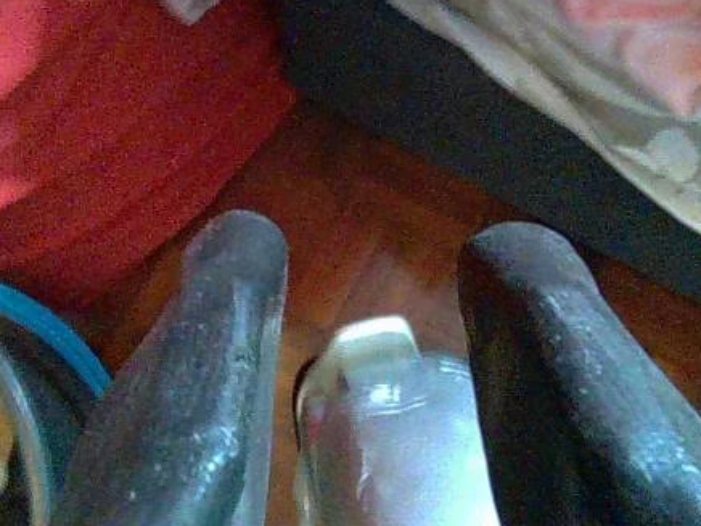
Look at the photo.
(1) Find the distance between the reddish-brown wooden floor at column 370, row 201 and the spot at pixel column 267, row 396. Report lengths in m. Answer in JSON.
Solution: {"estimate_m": 0.565}
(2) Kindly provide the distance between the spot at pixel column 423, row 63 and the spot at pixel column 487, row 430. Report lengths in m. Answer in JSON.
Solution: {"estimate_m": 0.394}
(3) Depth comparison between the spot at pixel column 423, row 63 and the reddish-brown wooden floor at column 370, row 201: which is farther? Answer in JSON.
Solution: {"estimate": "reddish-brown wooden floor at column 370, row 201"}
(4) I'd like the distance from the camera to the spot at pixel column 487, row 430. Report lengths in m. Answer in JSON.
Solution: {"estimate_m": 0.094}
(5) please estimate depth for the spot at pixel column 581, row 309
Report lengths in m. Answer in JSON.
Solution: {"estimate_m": 0.073}
